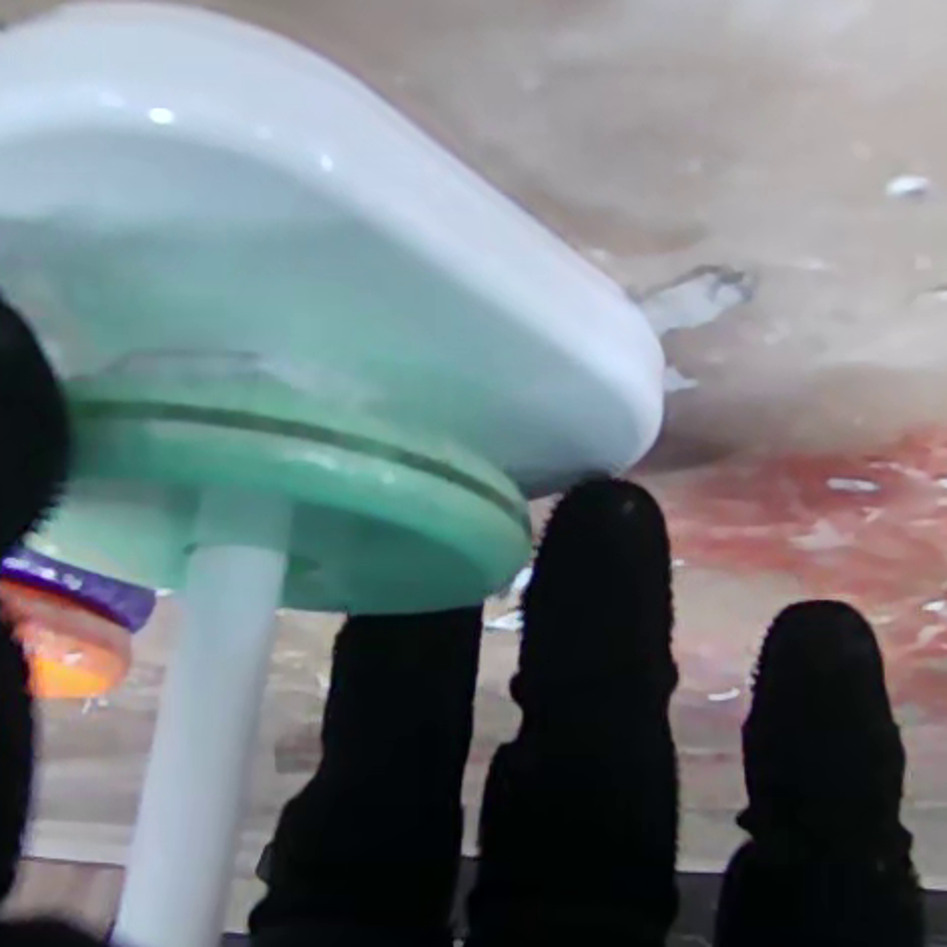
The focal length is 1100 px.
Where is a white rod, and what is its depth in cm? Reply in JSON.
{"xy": [175, 889], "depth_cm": 11.9}
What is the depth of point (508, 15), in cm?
8.8
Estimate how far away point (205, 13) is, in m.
0.088
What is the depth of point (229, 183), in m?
0.090
